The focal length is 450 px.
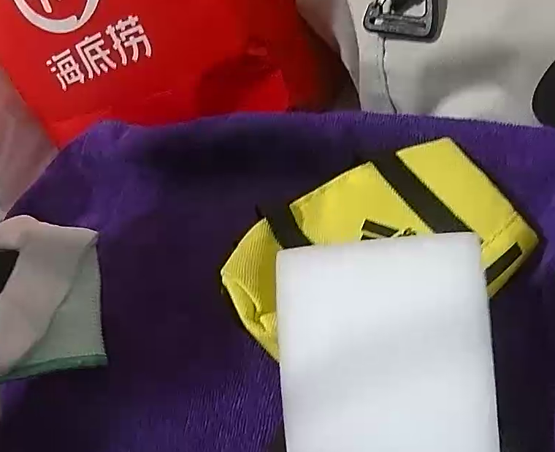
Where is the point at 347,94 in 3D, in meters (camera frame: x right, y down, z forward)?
(0.039, -0.082, 0.269)

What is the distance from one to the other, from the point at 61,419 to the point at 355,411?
15.6 centimetres

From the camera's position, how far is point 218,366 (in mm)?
169

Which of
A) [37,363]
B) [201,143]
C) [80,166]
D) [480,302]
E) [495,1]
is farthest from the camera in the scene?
[80,166]

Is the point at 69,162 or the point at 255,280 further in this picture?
the point at 69,162

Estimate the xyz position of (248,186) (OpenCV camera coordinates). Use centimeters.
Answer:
(-1.5, -2.1, 23.1)

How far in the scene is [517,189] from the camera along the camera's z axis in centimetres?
15.2

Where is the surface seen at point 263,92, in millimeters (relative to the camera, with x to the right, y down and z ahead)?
(-10, -72, 237)

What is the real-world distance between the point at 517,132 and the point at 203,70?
0.161m

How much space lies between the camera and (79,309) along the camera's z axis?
197 millimetres

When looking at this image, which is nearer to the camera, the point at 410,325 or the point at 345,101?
the point at 410,325

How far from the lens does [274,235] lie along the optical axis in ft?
0.546

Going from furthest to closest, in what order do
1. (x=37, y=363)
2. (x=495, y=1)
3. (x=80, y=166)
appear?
1. (x=80, y=166)
2. (x=37, y=363)
3. (x=495, y=1)

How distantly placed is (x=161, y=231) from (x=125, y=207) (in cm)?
4.6

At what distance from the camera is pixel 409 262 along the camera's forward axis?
0.096m

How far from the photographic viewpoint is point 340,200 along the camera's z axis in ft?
0.566

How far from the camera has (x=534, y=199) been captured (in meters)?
0.148

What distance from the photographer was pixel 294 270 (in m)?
0.103

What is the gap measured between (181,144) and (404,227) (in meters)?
0.141

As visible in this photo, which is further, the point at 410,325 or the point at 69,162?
the point at 69,162

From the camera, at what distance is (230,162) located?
0.237 metres
